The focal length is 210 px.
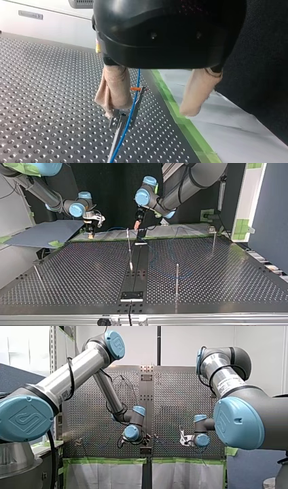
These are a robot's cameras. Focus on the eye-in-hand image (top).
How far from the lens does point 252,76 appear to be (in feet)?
2.510

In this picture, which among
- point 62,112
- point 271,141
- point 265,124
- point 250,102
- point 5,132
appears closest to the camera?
point 5,132

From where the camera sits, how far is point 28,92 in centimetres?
45.6

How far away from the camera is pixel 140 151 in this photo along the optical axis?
385mm

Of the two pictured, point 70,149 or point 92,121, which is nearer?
point 70,149

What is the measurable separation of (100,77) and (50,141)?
0.301 meters

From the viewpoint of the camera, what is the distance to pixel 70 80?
0.556 metres

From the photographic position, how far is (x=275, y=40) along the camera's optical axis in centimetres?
69.9

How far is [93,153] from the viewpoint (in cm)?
35.1

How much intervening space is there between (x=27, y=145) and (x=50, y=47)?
19.18 inches

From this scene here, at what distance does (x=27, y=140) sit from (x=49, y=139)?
0.032 meters

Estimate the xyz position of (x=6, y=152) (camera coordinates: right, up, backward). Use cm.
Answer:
(-20.7, -9.6, -30.6)

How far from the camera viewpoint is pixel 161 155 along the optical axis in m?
0.392

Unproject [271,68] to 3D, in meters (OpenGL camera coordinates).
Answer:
(0.427, 0.067, -0.707)

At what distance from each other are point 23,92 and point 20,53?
232 millimetres

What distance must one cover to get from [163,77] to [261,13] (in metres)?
0.419

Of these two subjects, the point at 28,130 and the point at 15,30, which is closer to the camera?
the point at 28,130

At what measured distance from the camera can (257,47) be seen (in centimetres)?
74.5

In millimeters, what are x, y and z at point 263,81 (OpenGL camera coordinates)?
(413, 21, -727)

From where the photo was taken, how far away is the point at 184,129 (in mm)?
497

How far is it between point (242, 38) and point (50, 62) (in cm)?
68.3

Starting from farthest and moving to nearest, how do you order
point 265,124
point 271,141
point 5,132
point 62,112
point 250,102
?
point 250,102, point 265,124, point 271,141, point 62,112, point 5,132

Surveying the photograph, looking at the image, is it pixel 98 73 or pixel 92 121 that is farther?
pixel 98 73
